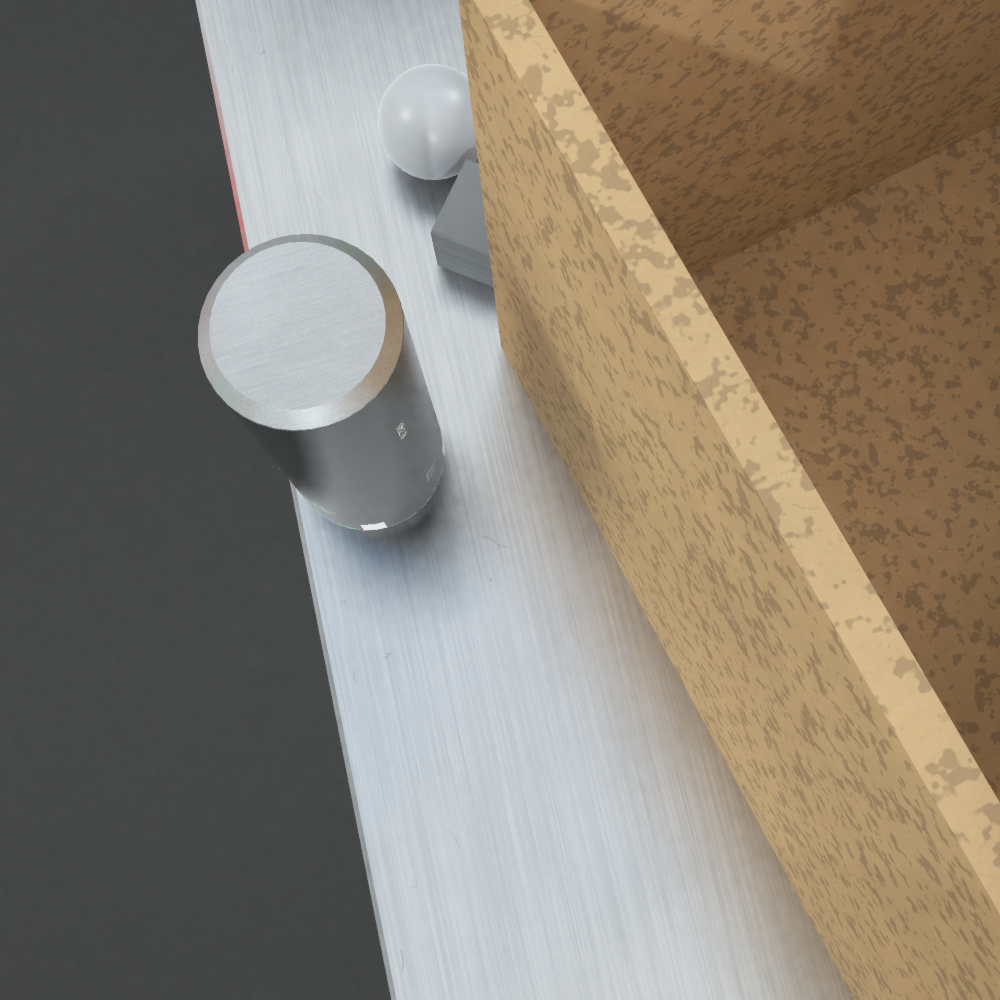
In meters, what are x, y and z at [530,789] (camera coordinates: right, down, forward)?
(0.010, 0.096, 0.434)

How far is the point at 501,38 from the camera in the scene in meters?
0.251

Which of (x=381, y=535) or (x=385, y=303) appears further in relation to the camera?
(x=381, y=535)

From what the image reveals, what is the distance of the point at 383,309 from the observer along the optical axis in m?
0.331

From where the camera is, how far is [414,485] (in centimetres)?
42.3

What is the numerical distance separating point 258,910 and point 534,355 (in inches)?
34.20

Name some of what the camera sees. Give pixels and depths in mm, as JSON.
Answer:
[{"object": "can", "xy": [325, 377], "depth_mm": 328}]

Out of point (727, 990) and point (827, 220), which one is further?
point (827, 220)

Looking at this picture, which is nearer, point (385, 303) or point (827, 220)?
point (385, 303)

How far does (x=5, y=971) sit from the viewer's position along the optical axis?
1.138 metres

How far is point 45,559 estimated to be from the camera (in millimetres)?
1219

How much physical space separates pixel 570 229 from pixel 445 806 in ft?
0.754

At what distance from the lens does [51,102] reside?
1.324 meters

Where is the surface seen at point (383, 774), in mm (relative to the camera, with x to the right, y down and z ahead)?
(-39, 92, 437)

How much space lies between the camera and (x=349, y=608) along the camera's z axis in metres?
0.450

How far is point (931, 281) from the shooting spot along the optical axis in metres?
0.465

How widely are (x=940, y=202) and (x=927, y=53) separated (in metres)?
0.095

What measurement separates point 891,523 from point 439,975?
0.212 metres
